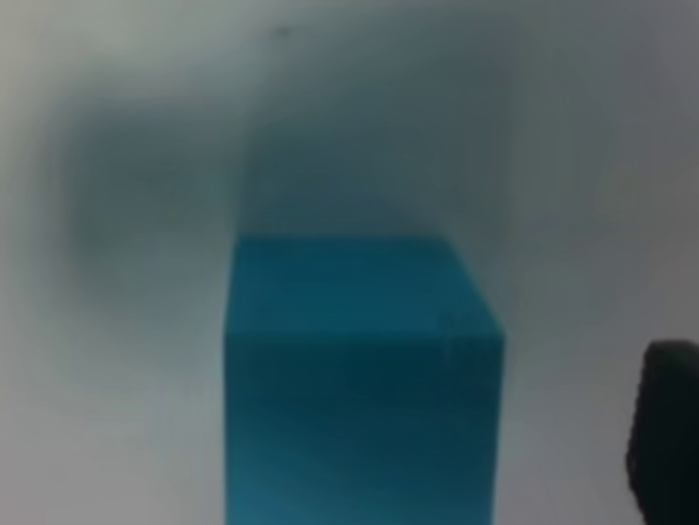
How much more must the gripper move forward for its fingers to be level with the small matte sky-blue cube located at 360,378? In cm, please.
0.7
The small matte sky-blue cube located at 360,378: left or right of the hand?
right
